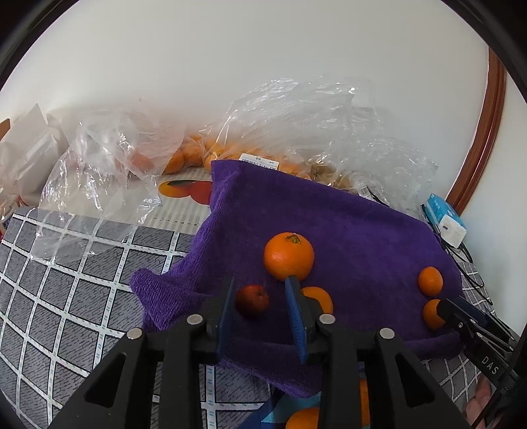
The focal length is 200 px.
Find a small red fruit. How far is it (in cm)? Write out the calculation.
Position in the image: (252, 299)
Endpoints: (252, 284), (252, 318)
Size in pixels = 318 - 284 = 34 px
Actual size: about 2.3 cm
Depth = focal length * actual size / size in pixels = 200 * 2.3 / 34 = 13.5 cm
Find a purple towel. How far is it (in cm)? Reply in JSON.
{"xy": [346, 231], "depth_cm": 24.4}
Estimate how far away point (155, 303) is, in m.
0.093
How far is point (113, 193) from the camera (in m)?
0.169
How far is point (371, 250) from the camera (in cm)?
22.6
